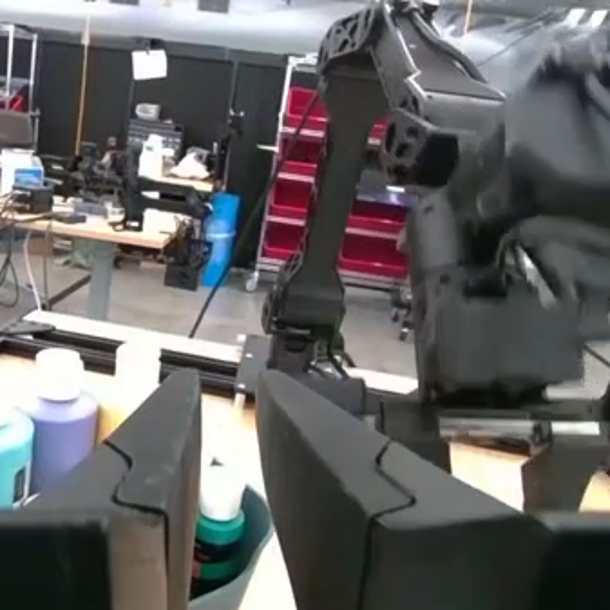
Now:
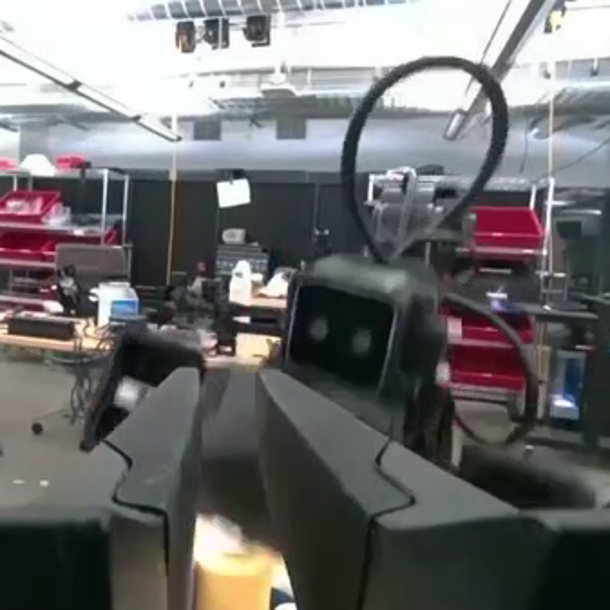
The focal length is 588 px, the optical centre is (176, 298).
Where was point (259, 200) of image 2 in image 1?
[176, 74]
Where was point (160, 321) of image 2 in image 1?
[66, 193]
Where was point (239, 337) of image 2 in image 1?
[147, 213]
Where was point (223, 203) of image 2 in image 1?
[138, 75]
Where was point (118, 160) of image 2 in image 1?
[26, 16]
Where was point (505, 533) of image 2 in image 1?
on the gripper
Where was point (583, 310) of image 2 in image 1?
hidden
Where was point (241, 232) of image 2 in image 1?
[155, 108]
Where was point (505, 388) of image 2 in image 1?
[392, 277]
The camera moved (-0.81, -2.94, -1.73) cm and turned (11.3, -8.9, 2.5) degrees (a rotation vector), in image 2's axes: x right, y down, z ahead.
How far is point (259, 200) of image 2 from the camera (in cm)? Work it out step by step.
Same point in image 1: (176, 74)
Lens distortion: small
Corrected for the turn = (176, 74) rotated by (-11.3, 8.9, -2.5) degrees = (259, 196)
Shift in y = 196 - 200 = -4 px, too small to triangulate
Estimated depth ~ 459.4 cm
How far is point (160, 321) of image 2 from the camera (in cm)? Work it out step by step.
Same point in image 1: (66, 193)
Lens distortion: small
Corrected for the turn = (66, 193) rotated by (-11.3, 8.9, -2.5) degrees = (158, 314)
Shift in y = 314 - 321 = -7 px, too small to triangulate
Estimated depth ~ 243.1 cm
